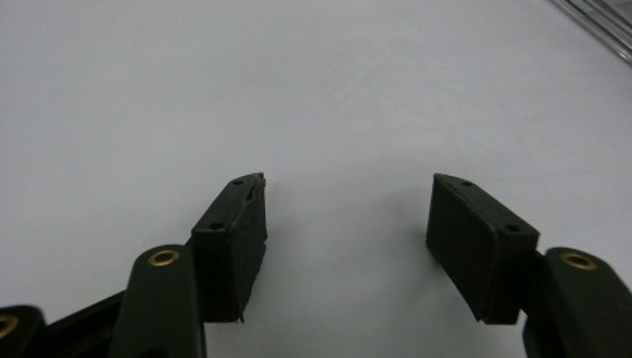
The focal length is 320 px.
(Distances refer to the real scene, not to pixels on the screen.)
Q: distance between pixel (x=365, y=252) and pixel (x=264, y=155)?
~0.056m
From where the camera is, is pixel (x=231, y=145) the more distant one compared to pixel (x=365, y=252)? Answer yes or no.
yes
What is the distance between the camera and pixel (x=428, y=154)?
~0.132m
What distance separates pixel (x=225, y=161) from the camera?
~0.132m
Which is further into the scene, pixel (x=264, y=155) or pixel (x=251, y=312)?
pixel (x=264, y=155)
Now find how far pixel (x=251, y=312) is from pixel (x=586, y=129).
~0.153m
